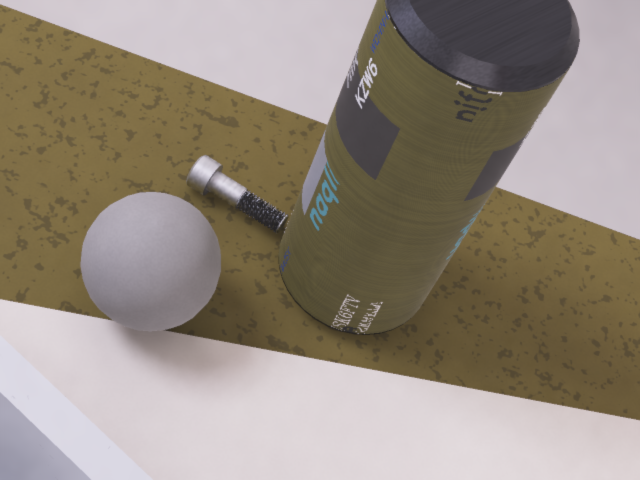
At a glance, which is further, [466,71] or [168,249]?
[168,249]

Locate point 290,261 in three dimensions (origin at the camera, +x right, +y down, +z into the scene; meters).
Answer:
(-0.010, 0.007, 0.385)

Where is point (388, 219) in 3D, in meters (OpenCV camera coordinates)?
(0.020, -0.006, 0.337)

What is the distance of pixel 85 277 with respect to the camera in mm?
354

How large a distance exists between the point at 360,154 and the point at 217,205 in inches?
3.81

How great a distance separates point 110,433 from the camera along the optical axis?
1.155ft

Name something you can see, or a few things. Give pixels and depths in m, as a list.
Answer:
- ball (150, 261): 0.342 m
- can (418, 150): 0.312 m

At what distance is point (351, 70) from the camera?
32.5 cm

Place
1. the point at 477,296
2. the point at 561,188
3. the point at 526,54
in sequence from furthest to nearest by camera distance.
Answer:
the point at 561,188 → the point at 477,296 → the point at 526,54

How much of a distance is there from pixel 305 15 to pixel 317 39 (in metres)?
0.04

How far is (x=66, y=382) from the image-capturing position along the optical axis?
0.36m

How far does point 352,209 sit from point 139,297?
67 mm

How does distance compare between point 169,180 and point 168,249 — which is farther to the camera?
point 169,180

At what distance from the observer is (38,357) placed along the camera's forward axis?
1.181 feet

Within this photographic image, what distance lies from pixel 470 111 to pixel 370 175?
0.138 ft

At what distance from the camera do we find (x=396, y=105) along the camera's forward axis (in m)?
0.30

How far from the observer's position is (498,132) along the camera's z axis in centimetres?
30.5

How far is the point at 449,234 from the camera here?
34.7cm
